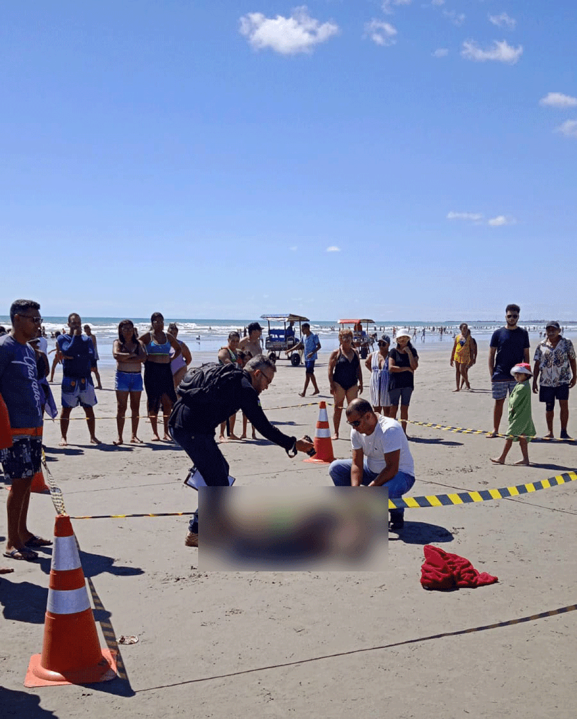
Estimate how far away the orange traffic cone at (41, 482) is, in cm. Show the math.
Edges: (41, 469), (41, 493)
Real size ~ 26.0 cm
Size in the image = 493 - 469 = 24 px
Focal length ~ 680 px
Depth = focal length * real size / size in the image = 680 * 26.0 / 24 = 736.7 cm
